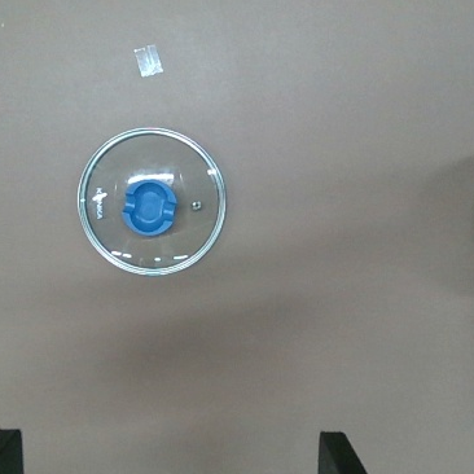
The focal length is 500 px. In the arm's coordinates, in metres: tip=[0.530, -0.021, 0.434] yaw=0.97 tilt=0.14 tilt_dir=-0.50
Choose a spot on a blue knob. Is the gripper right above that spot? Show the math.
Blue knob: at (150, 200)
Going straight down, the gripper lands at: (190, 220)
Offset right in the picture ~ -0.041 m
Offset up in the picture ~ 0.031 m
Picture right, in the arm's axes = (cos(yaw), sin(yaw)) = (cos(0.97), sin(0.97)) = (0.565, 0.825)
Picture up, in the arm's axes = (-sin(yaw), cos(yaw)) = (-0.825, 0.565)
Move = offset right * picture right + offset up * picture up = -0.041 * (0.565, 0.825) + 0.031 * (-0.825, 0.565) = (-0.049, -0.016) m
Target = tip + move = (0.530, -0.021) + (-0.049, -0.016) = (0.481, -0.037) m
Length of the move = sqrt((-0.049)**2 + (-0.016)**2) = 0.052 m
Lined up (within 0.02 m)? 0.052 >= 0.02, so no
